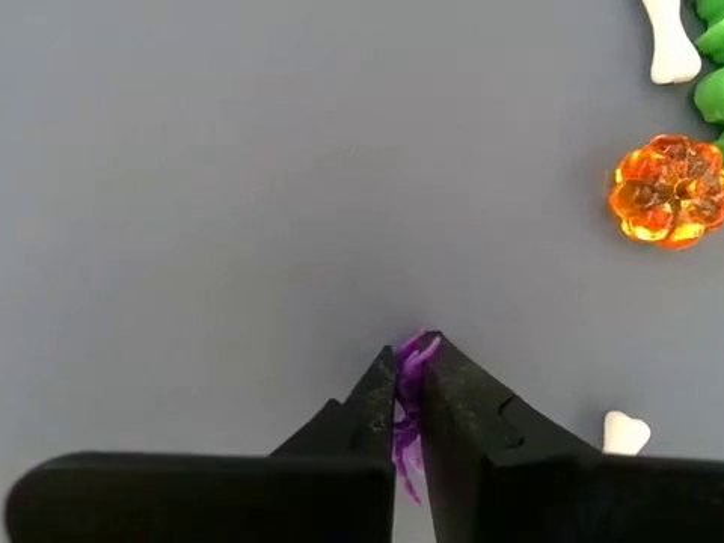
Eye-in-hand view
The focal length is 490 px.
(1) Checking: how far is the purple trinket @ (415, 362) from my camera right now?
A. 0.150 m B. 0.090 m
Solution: B. 0.090 m
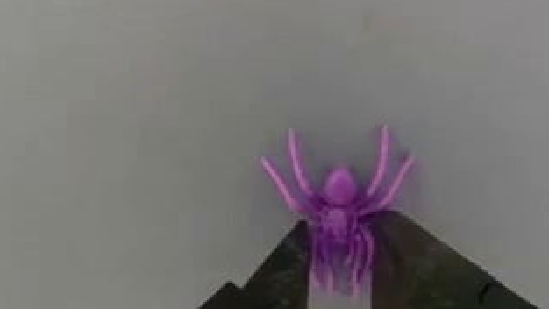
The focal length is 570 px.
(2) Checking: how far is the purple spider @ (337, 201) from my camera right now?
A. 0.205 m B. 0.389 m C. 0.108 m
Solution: C. 0.108 m
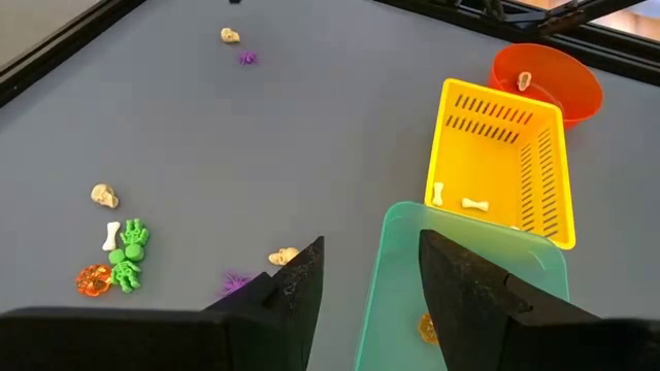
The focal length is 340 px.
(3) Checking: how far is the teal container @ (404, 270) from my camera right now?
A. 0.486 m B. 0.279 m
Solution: B. 0.279 m
